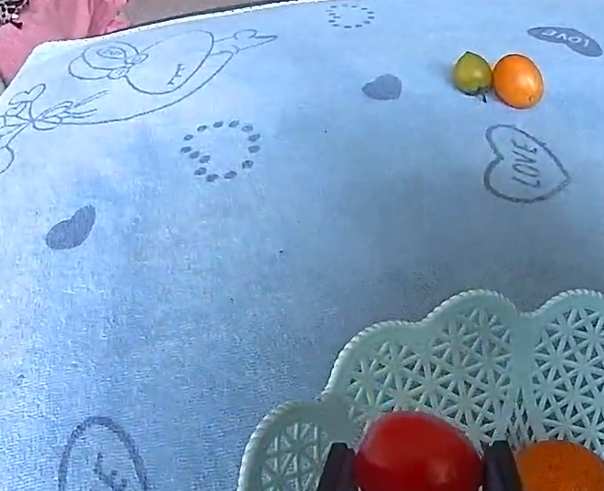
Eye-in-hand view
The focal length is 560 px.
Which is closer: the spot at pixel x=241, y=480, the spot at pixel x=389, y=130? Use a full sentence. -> Out of the spot at pixel x=241, y=480 and the spot at pixel x=389, y=130, closest to the camera is the spot at pixel x=241, y=480.
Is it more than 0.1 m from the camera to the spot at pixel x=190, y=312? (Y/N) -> Y
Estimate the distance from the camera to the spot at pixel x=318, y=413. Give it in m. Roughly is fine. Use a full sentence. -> The depth of the spot at pixel x=318, y=413 is 0.16 m.
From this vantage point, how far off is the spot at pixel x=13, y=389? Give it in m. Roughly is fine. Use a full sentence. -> Seen from the camera, the spot at pixel x=13, y=389 lies at a depth of 0.23 m.
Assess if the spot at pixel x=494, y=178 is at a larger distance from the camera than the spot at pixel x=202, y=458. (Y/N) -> Y
